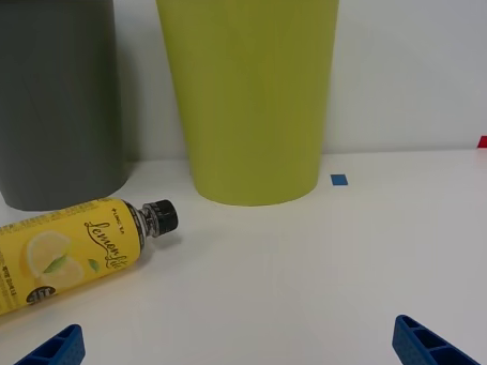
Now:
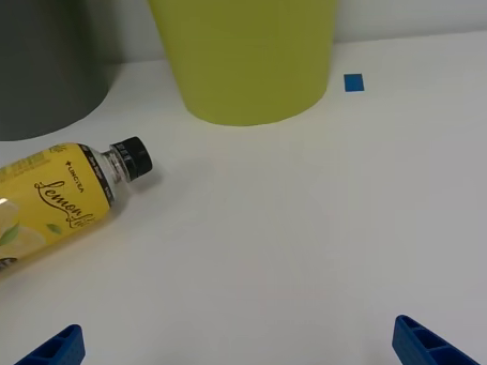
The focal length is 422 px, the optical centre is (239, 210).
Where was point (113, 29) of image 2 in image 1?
[137, 133]
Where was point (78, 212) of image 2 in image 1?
[116, 252]
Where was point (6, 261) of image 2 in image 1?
[46, 291]
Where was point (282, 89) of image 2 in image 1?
[283, 176]
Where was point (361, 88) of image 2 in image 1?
[345, 183]
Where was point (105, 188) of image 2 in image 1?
[140, 235]
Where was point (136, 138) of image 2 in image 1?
[167, 201]
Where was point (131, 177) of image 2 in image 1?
[160, 231]
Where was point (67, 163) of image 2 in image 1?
[113, 209]
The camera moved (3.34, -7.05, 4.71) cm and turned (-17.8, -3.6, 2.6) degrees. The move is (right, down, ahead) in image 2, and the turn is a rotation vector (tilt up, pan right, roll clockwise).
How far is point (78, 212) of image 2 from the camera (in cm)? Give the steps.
Same point in image 1: (116, 252)
Lens distortion: small
With the camera's turn undone = (116, 252) rotated by (17.8, 3.6, -2.6) degrees = (142, 125)
Disparity in y = 125 - 212 = -87 px
Pixels from centre = 125 - 210 = -85 px
Depth = (focal length * move down - pixels from centre * move ahead) / disparity = (422 * (-7.05) - (-85) * 4.71) / (-87) = (-2975.1 - (-400.35)) / (-87) = -2574.75 / (-87) = 29.6 cm
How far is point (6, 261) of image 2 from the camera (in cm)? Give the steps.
Same point in image 1: (46, 291)
Lens distortion: small
With the camera's turn undone = (46, 291) rotated by (17.8, 3.6, -2.6) degrees = (80, 166)
Disparity in y = 166 - 261 = -95 px
Pixels from centre = 166 - 210 = -44 px
Depth = (focal length * move down - pixels from centre * move ahead) / disparity = (422 * (-7.05) - (-44) * 4.71) / (-95) = (-2975.1 - (-207.24)) / (-95) = -2767.86 / (-95) = 29.1 cm
